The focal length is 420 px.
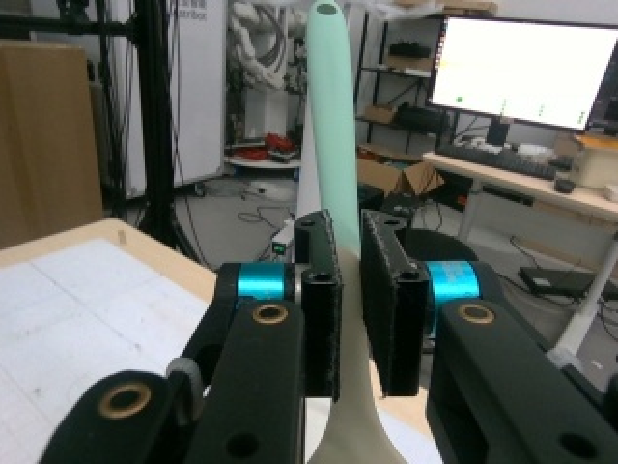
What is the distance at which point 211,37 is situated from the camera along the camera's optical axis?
261.6cm

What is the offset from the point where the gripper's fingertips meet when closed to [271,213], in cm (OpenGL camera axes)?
(-24.2, 12.1, -250.2)

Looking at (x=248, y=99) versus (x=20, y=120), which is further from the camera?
(x=248, y=99)

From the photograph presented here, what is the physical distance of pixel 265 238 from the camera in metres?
2.30

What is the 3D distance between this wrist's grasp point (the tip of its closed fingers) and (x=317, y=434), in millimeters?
385

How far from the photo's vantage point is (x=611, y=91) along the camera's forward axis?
154.7 centimetres

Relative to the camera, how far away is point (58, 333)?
1.844 feet

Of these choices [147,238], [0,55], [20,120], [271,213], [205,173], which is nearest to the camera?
[147,238]

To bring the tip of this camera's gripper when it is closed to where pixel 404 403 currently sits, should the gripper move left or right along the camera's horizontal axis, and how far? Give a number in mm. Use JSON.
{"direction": "right", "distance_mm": 109}

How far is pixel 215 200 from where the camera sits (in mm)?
2729

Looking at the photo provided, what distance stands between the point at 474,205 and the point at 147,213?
142.3 cm

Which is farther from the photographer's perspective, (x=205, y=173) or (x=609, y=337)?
(x=205, y=173)

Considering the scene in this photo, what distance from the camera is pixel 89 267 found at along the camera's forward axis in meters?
0.71

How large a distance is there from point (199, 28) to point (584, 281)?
257.6cm

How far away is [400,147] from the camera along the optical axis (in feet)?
10.85

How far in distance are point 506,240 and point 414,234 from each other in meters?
1.50

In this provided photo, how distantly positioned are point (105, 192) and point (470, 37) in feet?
6.44

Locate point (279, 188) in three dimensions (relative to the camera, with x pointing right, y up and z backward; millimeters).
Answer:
(-217, 314, -3035)

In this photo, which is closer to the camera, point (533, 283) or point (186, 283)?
point (186, 283)

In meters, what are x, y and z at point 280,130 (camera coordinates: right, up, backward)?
(-0.227, 0.821, -3.399)

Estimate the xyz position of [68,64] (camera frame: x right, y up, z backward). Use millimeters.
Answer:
(-1036, 721, -1780)

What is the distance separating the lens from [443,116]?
294.3cm

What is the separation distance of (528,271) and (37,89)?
8.054 ft

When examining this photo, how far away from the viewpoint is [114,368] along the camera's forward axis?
1.691 ft

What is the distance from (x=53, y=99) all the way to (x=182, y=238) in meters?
0.84

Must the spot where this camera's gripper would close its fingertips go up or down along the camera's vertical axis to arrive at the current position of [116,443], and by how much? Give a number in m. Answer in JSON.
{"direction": "down", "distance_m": 0.017}

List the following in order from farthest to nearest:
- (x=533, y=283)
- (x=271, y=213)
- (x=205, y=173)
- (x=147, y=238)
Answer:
(x=205, y=173)
(x=271, y=213)
(x=533, y=283)
(x=147, y=238)
